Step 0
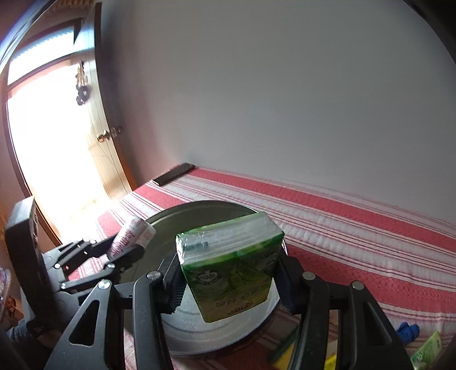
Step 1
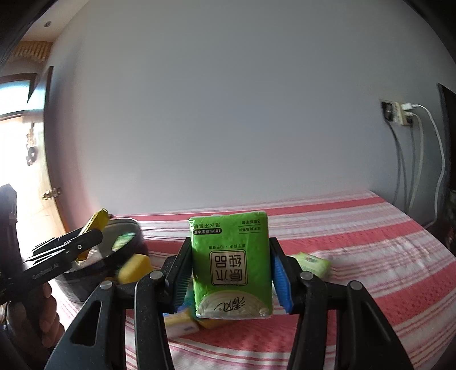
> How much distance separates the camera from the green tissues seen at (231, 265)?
97 millimeters
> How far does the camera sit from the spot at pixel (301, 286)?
71 millimeters
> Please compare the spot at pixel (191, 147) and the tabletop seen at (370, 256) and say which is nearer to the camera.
the tabletop seen at (370, 256)
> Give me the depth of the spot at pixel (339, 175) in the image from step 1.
474 millimeters
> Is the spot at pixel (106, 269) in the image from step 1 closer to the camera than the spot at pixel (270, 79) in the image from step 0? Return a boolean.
true
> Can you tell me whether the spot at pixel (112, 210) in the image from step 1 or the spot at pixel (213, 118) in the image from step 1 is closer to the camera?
the spot at pixel (213, 118) in the image from step 1
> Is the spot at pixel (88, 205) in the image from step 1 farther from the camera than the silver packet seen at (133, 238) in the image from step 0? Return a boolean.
true
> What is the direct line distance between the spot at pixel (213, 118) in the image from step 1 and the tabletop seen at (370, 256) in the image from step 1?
524 millimeters
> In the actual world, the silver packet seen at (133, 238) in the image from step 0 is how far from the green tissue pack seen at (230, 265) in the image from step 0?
172 millimeters
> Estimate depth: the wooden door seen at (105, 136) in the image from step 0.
752 millimeters
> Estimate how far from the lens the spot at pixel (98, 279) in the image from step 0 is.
121 millimeters
